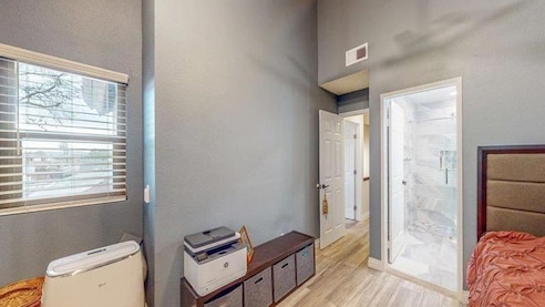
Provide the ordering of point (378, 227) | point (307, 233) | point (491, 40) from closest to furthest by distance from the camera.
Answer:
point (491, 40) < point (378, 227) < point (307, 233)

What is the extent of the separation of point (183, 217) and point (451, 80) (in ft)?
8.88

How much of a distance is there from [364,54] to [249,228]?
2440 mm

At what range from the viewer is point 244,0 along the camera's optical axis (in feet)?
7.57

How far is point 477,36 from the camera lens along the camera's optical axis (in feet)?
5.65

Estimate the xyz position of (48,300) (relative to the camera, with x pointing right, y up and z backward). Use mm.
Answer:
(-1168, -788, -1321)

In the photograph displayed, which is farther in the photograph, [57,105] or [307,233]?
[307,233]

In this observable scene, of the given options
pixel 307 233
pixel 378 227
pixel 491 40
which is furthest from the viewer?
pixel 307 233

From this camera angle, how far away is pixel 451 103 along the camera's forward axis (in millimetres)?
3322

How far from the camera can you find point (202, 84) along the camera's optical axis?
6.54 feet

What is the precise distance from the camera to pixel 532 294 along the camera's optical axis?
903 mm

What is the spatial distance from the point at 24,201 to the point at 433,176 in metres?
5.06

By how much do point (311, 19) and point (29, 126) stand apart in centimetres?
317

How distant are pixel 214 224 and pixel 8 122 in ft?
5.05

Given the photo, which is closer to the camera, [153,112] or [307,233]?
[153,112]

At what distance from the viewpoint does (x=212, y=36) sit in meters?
2.07

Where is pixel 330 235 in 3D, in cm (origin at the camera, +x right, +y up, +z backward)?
(93, -126, -321)

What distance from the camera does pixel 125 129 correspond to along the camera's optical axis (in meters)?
2.12

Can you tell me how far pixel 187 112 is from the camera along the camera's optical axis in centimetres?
192

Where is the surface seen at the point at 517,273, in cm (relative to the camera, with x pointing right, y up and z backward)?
(141, -69, -105)

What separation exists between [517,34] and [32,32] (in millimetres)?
3666

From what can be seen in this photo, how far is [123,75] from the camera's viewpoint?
6.78ft

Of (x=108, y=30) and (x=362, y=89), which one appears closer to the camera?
(x=108, y=30)
